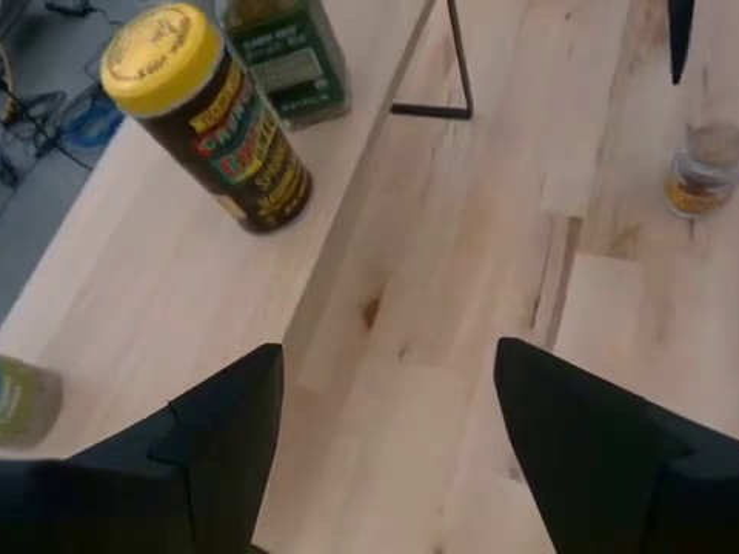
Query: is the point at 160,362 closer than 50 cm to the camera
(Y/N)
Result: Y
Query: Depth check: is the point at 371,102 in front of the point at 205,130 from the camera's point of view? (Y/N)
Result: N
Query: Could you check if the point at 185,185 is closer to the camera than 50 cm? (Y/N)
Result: Y
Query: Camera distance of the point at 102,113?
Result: 193 cm
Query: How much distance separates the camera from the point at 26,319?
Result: 30 cm
